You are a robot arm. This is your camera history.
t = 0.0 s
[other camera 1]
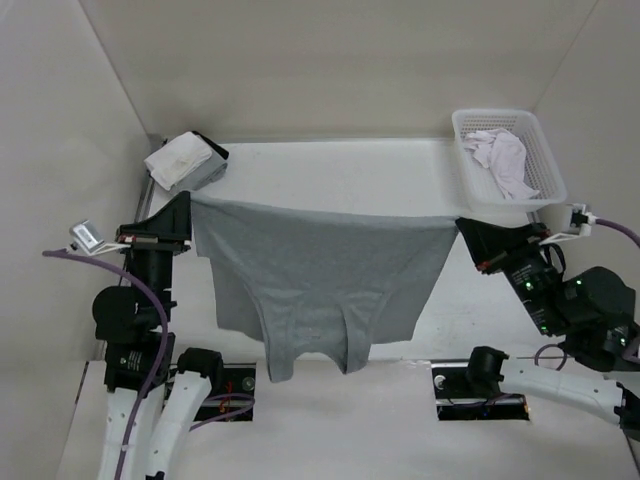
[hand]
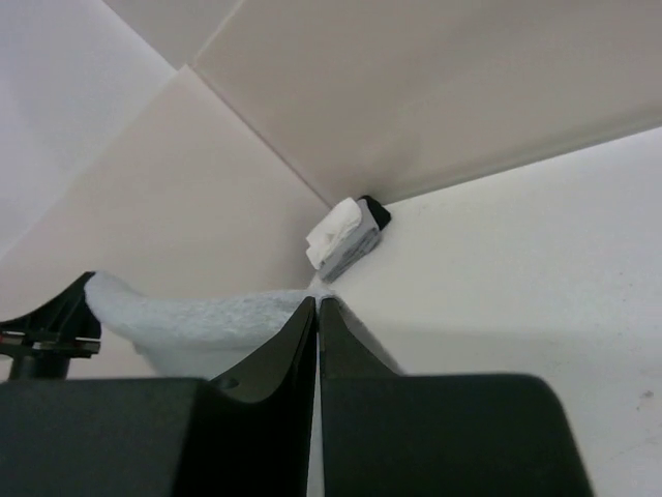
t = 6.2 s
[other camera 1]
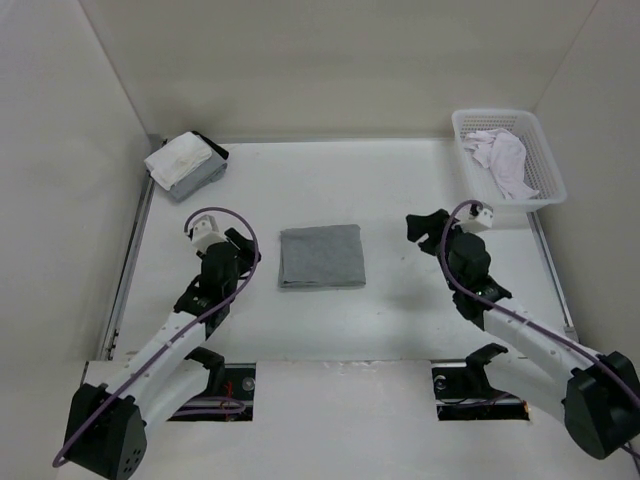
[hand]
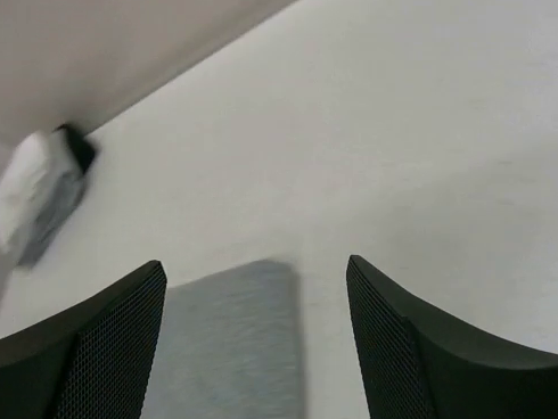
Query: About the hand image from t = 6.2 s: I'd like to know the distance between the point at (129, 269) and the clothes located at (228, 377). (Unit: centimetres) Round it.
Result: 22
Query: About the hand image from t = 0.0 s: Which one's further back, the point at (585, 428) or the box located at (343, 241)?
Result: box located at (343, 241)
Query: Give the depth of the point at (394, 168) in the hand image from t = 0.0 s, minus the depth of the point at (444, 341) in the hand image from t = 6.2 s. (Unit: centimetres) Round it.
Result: 90
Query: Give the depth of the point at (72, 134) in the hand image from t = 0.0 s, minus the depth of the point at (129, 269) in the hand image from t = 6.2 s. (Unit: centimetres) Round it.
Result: 27
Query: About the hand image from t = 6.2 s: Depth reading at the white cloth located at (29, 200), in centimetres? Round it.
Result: 68
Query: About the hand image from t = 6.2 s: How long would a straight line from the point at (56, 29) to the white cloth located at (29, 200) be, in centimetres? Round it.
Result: 26
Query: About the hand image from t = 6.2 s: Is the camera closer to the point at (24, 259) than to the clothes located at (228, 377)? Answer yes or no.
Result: No
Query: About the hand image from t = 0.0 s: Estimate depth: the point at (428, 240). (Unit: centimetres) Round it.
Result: 83
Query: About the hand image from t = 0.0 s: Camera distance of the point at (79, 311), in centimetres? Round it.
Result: 47
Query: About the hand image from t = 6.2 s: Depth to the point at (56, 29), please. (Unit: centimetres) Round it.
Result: 63
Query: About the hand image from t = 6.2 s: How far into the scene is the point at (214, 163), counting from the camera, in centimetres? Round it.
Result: 51
